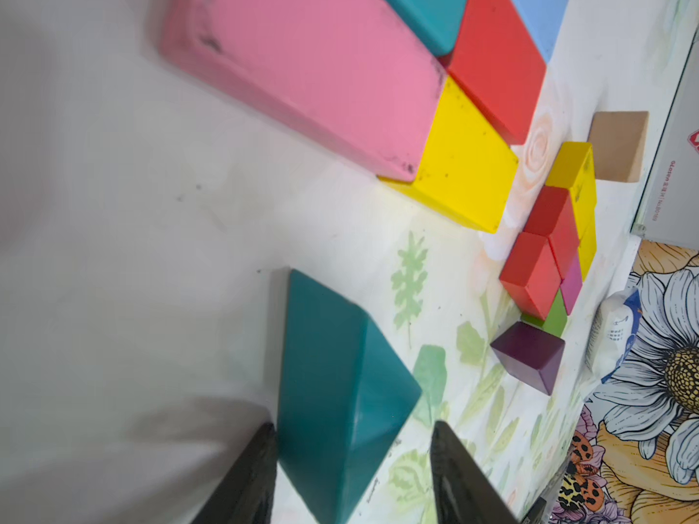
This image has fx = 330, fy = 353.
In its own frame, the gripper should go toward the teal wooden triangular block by 0.004 metres to the left and 0.027 metres up.
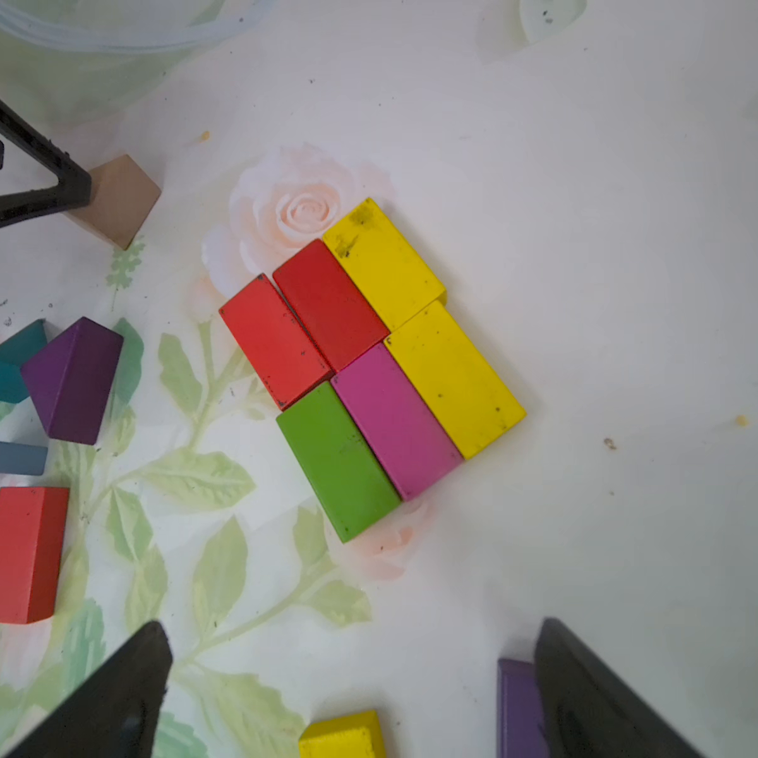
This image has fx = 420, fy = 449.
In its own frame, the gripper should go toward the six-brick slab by 0.008 metres to the right and 0.014 metres up.
